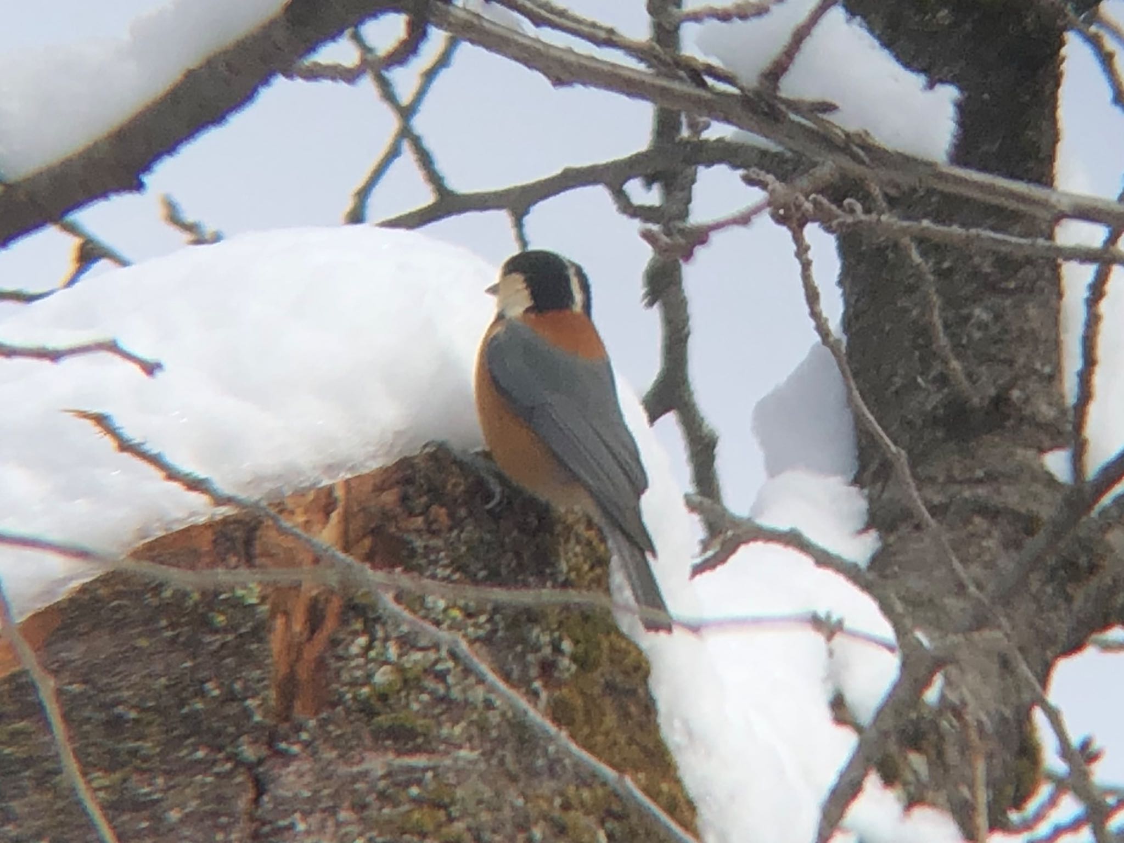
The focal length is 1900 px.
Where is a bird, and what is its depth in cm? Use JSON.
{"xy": [562, 411], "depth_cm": 59.4}
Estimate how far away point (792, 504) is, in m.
0.63
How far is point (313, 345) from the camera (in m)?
0.47
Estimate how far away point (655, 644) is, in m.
0.49
